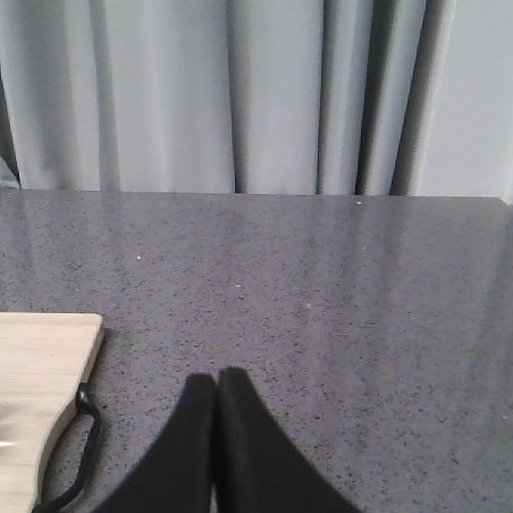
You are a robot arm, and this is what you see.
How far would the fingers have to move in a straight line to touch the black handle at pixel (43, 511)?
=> 233 millimetres
